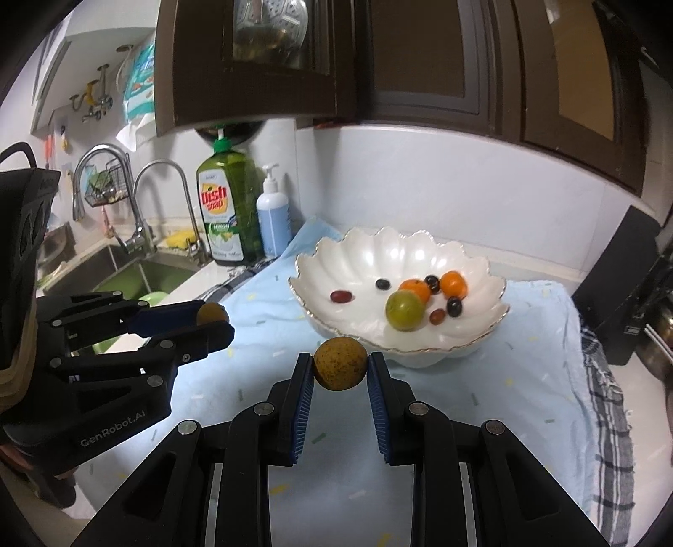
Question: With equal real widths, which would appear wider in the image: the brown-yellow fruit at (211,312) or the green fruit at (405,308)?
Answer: the brown-yellow fruit

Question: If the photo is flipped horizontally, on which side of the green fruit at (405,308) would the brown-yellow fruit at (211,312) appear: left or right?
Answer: right

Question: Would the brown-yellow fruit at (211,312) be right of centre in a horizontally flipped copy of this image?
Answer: yes

